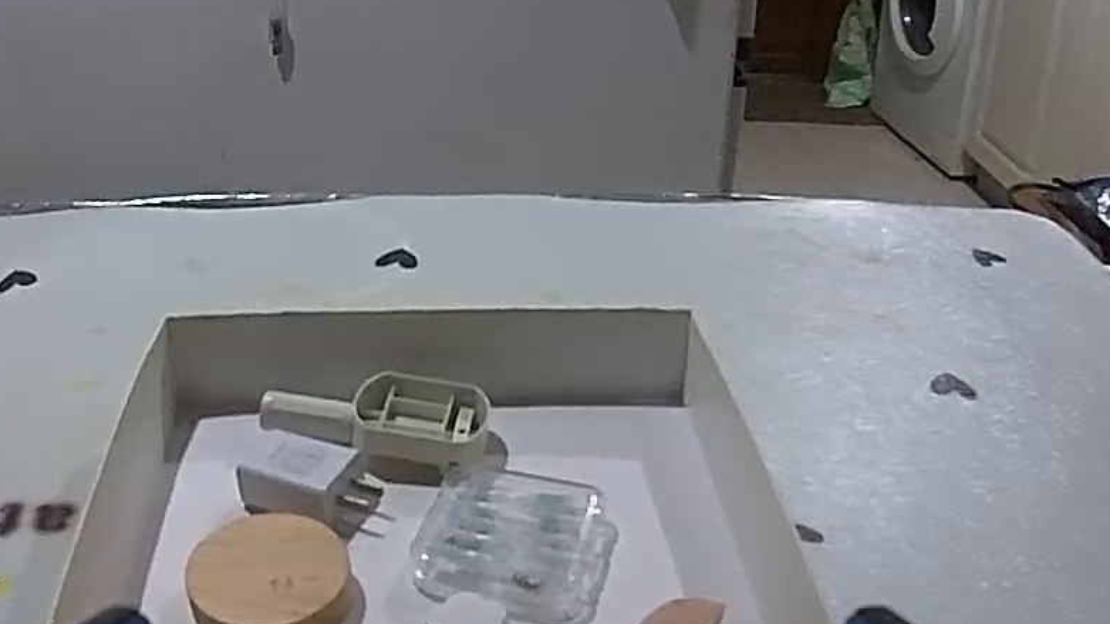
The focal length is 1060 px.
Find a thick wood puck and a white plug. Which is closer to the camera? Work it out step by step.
Thick wood puck: pixel (272, 589), depth ≈ 39.5 cm
White plug: pixel (307, 479), depth ≈ 44.1 cm
Comparison: 39.5 < 44.1
Closer: thick wood puck
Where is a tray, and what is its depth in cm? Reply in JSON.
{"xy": [108, 493], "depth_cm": 40.9}
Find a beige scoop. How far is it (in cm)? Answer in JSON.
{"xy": [392, 421], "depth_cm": 49.9}
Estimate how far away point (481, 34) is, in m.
1.271
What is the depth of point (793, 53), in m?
3.298
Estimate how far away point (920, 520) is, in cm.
46.2
